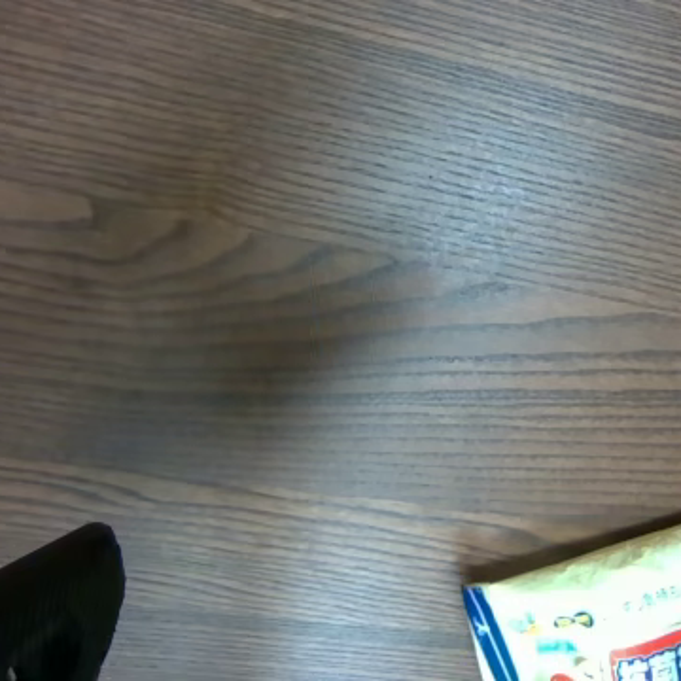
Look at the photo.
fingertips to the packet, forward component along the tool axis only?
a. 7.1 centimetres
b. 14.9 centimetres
b. 14.9 centimetres

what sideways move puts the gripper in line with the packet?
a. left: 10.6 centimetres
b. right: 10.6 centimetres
b. right: 10.6 centimetres

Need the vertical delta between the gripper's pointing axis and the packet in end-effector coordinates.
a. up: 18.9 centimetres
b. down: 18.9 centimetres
b. down: 18.9 centimetres

